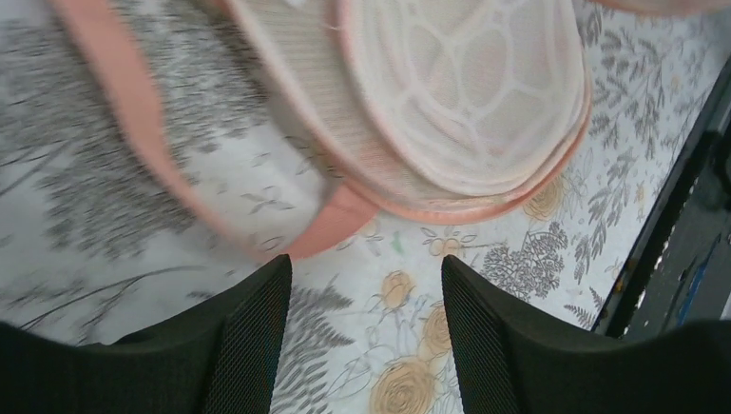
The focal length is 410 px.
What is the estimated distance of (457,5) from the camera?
0.21 m

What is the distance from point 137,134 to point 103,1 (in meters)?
0.05

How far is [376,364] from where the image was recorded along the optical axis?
0.665ft

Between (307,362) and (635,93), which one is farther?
(635,93)

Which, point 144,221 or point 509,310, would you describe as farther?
point 144,221

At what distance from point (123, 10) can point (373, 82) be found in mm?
94

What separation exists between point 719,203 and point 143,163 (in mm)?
445

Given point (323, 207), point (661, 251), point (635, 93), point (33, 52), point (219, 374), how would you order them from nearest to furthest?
point (219, 374)
point (33, 52)
point (323, 207)
point (635, 93)
point (661, 251)

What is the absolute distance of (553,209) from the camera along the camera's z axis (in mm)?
257

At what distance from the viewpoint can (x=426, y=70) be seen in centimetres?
19.6

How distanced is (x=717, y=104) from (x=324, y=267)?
381 mm

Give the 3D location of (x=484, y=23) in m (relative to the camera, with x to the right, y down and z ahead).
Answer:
(0.063, -0.097, 0.215)

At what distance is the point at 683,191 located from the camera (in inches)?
13.00

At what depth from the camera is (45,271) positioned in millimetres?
140

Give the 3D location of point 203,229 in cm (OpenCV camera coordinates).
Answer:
(-6.4, 0.9, 16.2)

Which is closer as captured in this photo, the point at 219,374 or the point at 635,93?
the point at 219,374

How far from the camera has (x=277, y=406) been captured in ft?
0.59

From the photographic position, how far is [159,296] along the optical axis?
156mm

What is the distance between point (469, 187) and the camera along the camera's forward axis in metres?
0.19

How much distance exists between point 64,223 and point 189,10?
89 millimetres

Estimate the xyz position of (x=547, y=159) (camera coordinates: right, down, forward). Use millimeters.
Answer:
(96, -25, 214)

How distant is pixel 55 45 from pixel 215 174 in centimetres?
6.6

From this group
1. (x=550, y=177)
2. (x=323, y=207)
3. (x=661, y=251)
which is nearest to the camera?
(x=323, y=207)
